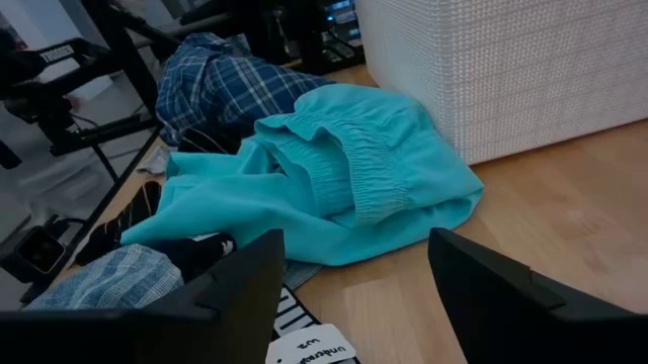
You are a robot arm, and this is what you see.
1. Considering only vertical motion in the image, which direction moves the gripper away from the grey garment located at x=132, y=276?
(1) up
(2) down
1
2. Tell me whether the turquoise garment located at x=340, y=202 needs to go down or up in the image to reach the grey garment located at x=132, y=276.
(1) down
(2) up
1
3. From the camera's view, to reach the turquoise garment located at x=340, y=202, which way must the grey garment located at x=132, y=276 travel horizontally?
(1) right
(2) left
1
4. Looking at the turquoise garment located at x=340, y=202, would the grey garment located at x=132, y=276 have to come closer to the camera or go farther from it to end up there?
(1) closer
(2) farther
2
